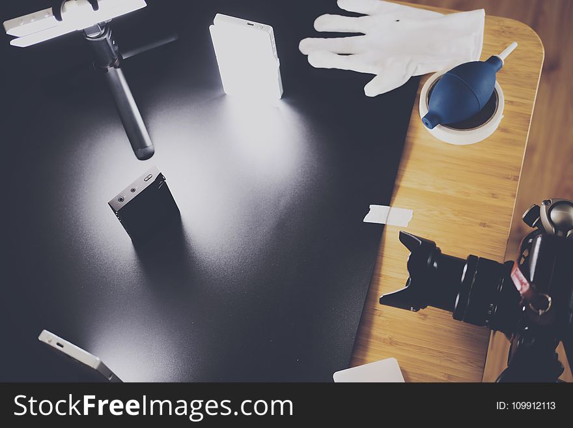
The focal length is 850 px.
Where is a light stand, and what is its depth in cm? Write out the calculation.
Pixel: (119, 88)
Endpoints: (94, 25), (146, 158)
Apparent size = √((146 - 94)² + (158 - 25)²) = 143 px
True size ≈ 18.5 cm
Depth = focal length × true size / apparent size = 850 × 18.5 / 143 = 110.0 cm
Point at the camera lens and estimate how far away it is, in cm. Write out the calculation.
Pixel: (457, 286)
Endpoints: (407, 268), (518, 306)
Apparent size = √((518 - 407)² + (306 - 268)²) = 117 px
True size ≈ 13.2 cm
Depth = focal length × true size / apparent size = 850 × 13.2 / 117 = 95.9 cm
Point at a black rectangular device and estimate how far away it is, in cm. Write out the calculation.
Pixel: (145, 206)
Endpoints: (129, 236), (163, 174)
Apparent size = √((163 - 129)² + (236 - 174)²) = 71 px
True size ≈ 8.5 cm
Depth = focal length × true size / apparent size = 850 × 8.5 / 71 = 101.8 cm
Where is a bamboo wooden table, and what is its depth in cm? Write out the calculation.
Pixel: (453, 221)
Endpoints: (406, 380), (518, 23)
Apparent size = √((518 - 406)² + (380 - 23)²) = 374 px
True size ≈ 47.8 cm
Depth = focal length × true size / apparent size = 850 × 47.8 / 374 = 108.6 cm
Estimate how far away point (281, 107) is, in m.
1.18
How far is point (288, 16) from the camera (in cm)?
124.7
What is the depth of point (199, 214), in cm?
109.9
